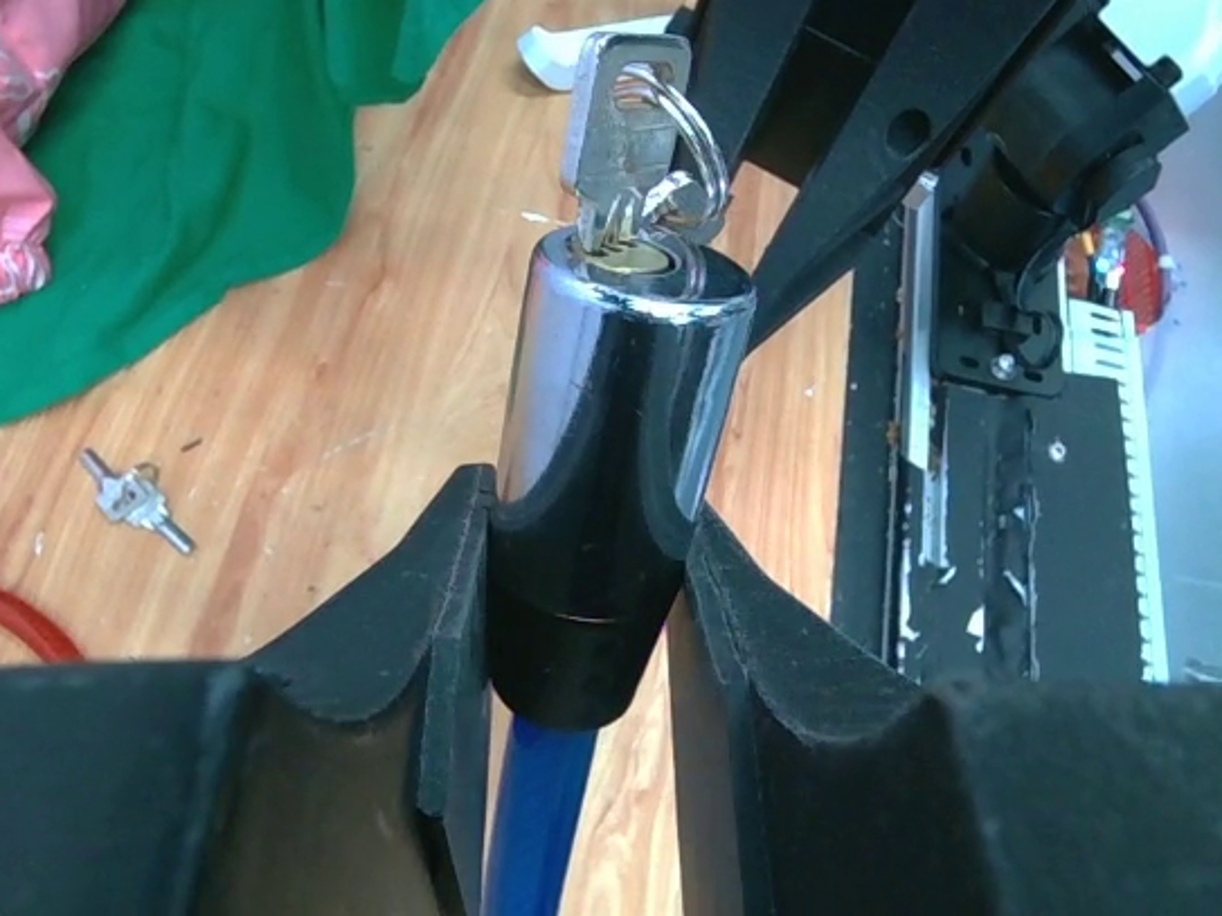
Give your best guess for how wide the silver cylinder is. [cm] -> 2.4cm.
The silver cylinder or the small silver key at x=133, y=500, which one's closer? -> The silver cylinder.
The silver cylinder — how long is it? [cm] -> 5.8cm.
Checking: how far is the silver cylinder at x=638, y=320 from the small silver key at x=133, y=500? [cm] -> 39.8cm.
